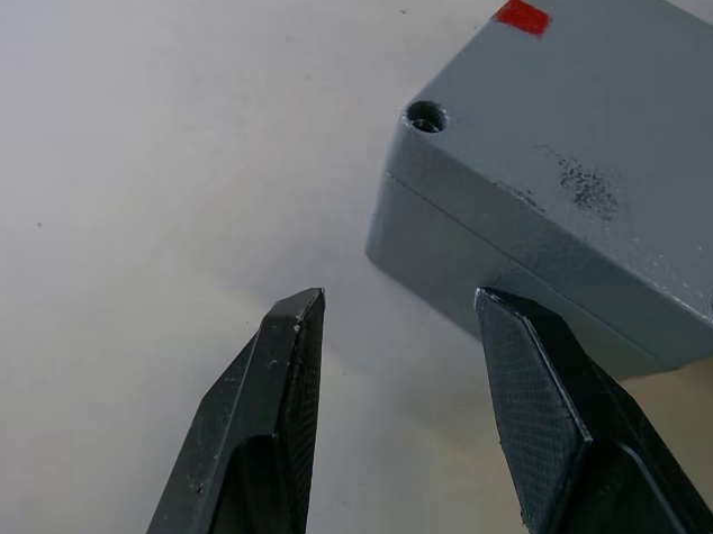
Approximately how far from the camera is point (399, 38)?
170 millimetres

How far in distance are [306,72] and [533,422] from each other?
13.7 centimetres

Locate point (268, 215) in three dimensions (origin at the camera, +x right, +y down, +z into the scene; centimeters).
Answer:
(-2.6, -1.5, 13.2)

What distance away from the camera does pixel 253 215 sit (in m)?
0.131

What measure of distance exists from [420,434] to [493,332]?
2.9 cm

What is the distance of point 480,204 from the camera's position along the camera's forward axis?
0.083 m

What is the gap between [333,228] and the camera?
0.433 ft

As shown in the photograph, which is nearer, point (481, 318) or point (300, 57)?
point (481, 318)

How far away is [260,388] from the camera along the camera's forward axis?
0.063 m

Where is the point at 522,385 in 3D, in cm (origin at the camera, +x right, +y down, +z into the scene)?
(2.8, 2.0, 7.4)

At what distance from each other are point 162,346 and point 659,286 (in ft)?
0.359

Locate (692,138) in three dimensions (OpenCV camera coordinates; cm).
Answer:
(6.9, -2.6, 9.0)

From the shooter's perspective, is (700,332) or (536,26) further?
(536,26)

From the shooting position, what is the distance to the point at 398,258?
0.379 ft

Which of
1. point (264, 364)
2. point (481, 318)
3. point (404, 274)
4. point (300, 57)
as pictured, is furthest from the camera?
point (300, 57)

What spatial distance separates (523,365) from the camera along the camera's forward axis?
7.4cm

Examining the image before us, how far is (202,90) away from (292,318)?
10.9cm

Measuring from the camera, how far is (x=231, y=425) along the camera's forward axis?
2.32 inches

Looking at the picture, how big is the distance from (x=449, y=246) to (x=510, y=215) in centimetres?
1.9

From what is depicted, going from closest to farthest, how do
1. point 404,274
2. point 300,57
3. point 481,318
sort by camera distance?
point 481,318
point 404,274
point 300,57

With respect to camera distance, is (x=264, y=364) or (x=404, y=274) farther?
(x=404, y=274)

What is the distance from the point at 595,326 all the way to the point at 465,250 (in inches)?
1.19

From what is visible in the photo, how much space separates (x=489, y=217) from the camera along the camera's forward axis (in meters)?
0.084
